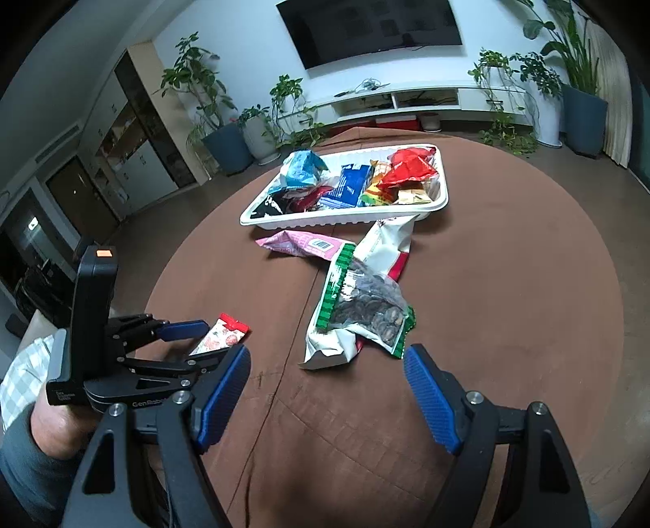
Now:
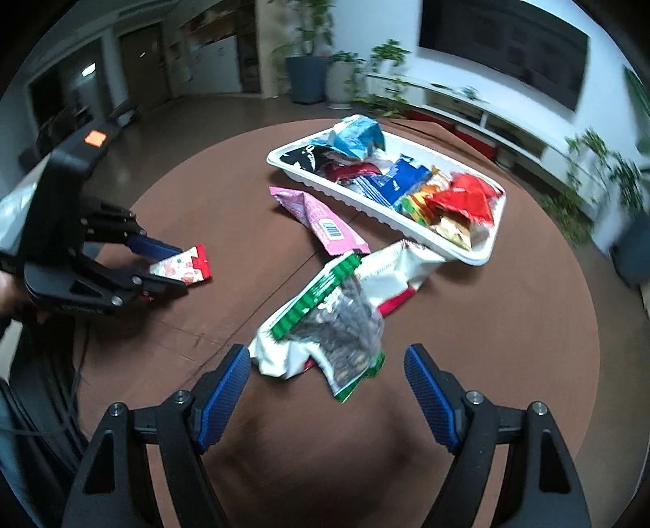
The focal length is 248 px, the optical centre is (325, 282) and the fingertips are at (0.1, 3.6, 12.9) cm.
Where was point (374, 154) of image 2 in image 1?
[322, 177]
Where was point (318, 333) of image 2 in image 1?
[352, 312]
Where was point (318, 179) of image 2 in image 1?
[290, 216]
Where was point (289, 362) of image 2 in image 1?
[343, 345]
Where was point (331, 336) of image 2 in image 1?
[363, 309]
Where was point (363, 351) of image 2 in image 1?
[393, 307]
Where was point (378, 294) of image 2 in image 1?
[381, 268]
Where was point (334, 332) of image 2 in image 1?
[364, 304]
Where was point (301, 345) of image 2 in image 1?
[344, 329]
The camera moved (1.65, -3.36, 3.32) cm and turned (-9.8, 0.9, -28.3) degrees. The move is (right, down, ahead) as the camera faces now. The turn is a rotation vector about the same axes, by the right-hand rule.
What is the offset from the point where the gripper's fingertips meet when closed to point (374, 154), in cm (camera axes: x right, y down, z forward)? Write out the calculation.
Same point in image 1: (322, 177)
Lens distortion: too large to triangulate
Estimated depth ≈ 27.9 cm
Right of the camera ≈ 6.1 cm
Down from the camera ≈ -16.1 cm
Offset = (right, down, depth) − fingertips = (6.1, -16.1, 27.9) − (0.1, 3.6, 12.9) = (6.0, -19.7, 15.0) cm
Would closing now pinch that exact spot? no
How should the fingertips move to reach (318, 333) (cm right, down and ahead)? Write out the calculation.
Same point in image 1: (352, 312)
Lens distortion: small
Corrected for the turn = (352, 312) rotated by (9.8, -0.9, 28.3) degrees = (341, 279)
Shift in y = 279 − 333 = -54 px
Pixels from centre = 279 − 282 = -3 px
Depth = (focal length × move down − pixels from centre × move ahead) / shift = (248 × (-3.36) − (-3) × 3.32) / (-54) = (-833.28 − (-9.96)) / (-54) = -823.32 / (-54) = 15.2 cm
Right of the camera = (x − centre x) × depth / focal length = (318 − 325) × 15.2 / 248 = -0.4 cm
Down from the camera = (y − centre y) × depth / focal length = (333 − 282) × 15.2 / 248 = 3.1 cm
Offset = (right, down, depth) − fingertips = (-0.4, 3.1, 15.2) − (0.1, 3.6, 12.9) = (-0.5, -0.5, 2.3) cm
Would closing now pinch that exact spot? no
